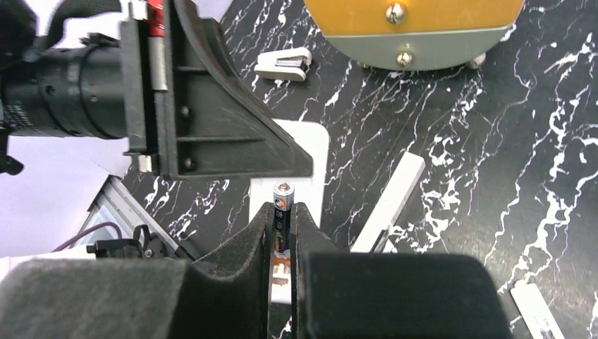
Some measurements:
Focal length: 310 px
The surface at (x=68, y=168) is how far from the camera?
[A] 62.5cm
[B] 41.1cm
[A] 62.5cm
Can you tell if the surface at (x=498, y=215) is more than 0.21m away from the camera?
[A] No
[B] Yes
[B] Yes
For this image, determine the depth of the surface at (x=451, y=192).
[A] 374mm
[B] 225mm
[A] 374mm
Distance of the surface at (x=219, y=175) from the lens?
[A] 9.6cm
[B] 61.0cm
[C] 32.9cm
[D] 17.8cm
[D] 17.8cm
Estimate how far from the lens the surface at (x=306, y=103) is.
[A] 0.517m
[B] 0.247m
[A] 0.517m
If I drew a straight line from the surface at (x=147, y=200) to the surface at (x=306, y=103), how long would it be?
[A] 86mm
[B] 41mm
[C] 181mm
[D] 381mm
[D] 381mm
